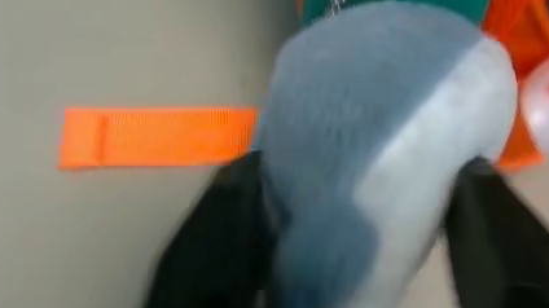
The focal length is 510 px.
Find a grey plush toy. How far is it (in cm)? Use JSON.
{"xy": [392, 93], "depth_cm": 10.5}
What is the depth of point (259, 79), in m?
0.224
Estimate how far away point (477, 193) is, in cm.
10.0
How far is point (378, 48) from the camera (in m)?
0.115
